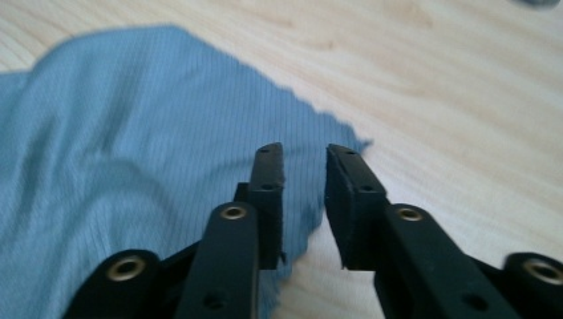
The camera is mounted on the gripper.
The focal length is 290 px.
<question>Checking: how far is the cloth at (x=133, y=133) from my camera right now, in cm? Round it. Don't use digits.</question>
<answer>Fifteen centimetres.</answer>
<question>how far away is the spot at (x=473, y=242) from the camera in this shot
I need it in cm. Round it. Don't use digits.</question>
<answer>Fourteen centimetres.</answer>
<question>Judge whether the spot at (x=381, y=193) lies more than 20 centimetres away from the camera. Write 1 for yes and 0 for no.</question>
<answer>0</answer>
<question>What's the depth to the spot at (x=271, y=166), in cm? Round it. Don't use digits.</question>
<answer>Nine centimetres.</answer>
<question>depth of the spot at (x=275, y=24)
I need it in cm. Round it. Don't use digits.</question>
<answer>Twenty centimetres.</answer>
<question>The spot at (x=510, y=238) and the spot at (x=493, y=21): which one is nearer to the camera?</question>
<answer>The spot at (x=510, y=238).</answer>
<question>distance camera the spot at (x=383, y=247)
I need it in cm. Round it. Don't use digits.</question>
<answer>Seven centimetres.</answer>
